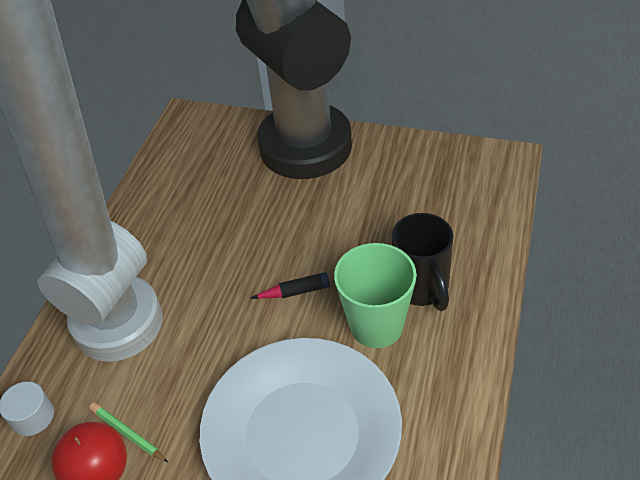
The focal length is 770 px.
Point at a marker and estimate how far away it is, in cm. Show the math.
Position in the image: (296, 287)
Opposite edges: (250, 298), (328, 279)
Span in pixels = √((328 − 250)² + (298 − 279)²) = 80 px
Real span ≈ 9.4 cm
Distance = focal length × real span / span in pixels = 770 × 9.4 / 80 = 90.5 cm
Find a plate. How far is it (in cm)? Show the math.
Position in the image: (301, 416)
Opposite edges: (204, 409), (399, 409)
Span in pixels = 399 − 204 = 195 px
Real span ≈ 20.0 cm
Distance = focal length × real span / span in pixels = 770 × 20.0 / 195 = 79.0 cm
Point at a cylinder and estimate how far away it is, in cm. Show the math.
Position in the image: (26, 408)
Opposite edges: (11, 387), (41, 430)
Span in pixels = √((41 − 11)² + (430 − 387)²) = 52 px
Real span ≈ 5.5 cm
Distance = focal length × real span / span in pixels = 770 × 5.5 / 52 = 81.4 cm
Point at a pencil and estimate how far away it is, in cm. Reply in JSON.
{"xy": [126, 431], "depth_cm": 80.1}
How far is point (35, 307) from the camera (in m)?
1.96
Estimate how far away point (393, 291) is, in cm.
86.4
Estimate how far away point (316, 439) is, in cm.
78.5
